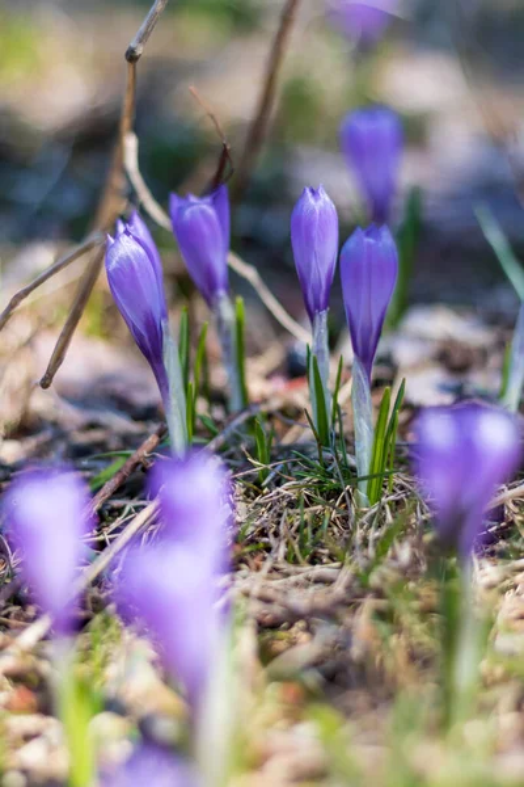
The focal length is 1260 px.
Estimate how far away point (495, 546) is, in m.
0.303
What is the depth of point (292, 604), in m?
0.280
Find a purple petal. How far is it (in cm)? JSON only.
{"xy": [139, 298], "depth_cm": 31.3}
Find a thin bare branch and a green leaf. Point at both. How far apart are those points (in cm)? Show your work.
Thin bare branch: at (232, 257), depth ~ 40.2 cm
Green leaf: at (406, 255), depth ~ 48.2 cm
Gap in the image plane ~ 6.5 cm
Depth gap = 48.2 - 40.2 = 8.0 cm
Total distance = sqrt(gap in the image plane**2 + depth gap**2) = sqrt(6.5**2 + 8.0**2) = 10.3 cm
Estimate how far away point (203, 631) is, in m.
0.247
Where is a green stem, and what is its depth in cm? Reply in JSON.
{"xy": [362, 426], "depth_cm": 31.3}
